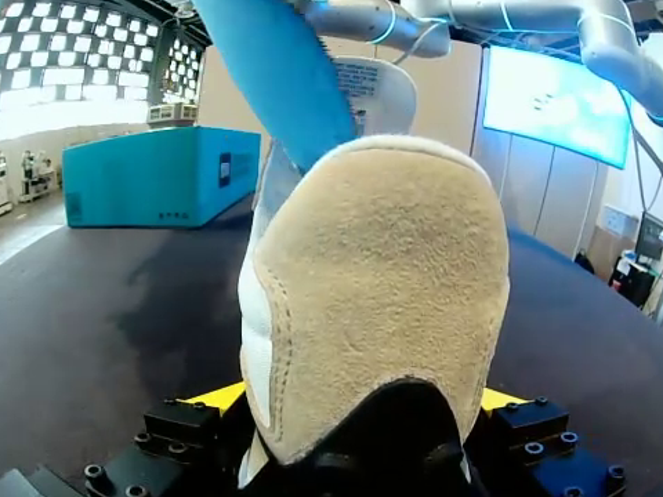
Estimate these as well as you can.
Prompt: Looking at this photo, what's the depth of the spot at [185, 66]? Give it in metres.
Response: 3.707 m

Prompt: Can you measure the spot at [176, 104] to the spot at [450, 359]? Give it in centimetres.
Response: 468.6 cm

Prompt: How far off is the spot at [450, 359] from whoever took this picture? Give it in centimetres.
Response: 6.2 cm

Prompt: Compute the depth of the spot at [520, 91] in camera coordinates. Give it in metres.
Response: 1.451 m

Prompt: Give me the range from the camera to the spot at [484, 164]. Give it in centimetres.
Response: 195.2 cm

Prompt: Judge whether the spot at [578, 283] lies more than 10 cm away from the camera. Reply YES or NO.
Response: YES

